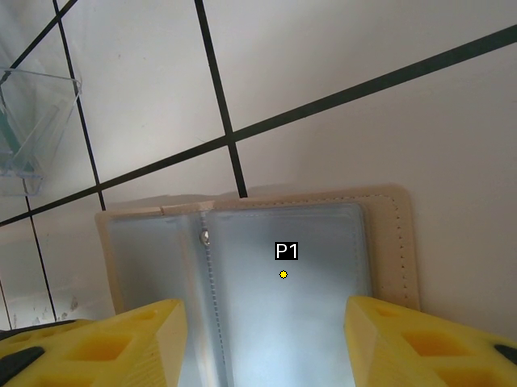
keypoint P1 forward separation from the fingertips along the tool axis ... 1.9 cm.
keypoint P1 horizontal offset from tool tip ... Right 0.7 cm.
